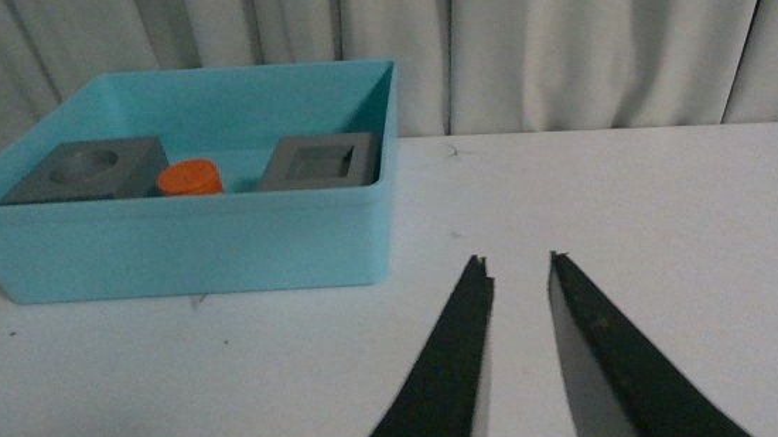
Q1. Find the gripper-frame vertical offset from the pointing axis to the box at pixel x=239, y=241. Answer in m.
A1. Down: 0.202 m

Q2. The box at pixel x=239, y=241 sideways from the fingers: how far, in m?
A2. Left: 0.163 m

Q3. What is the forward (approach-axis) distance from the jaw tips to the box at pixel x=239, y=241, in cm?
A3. Approximately 24.6 cm

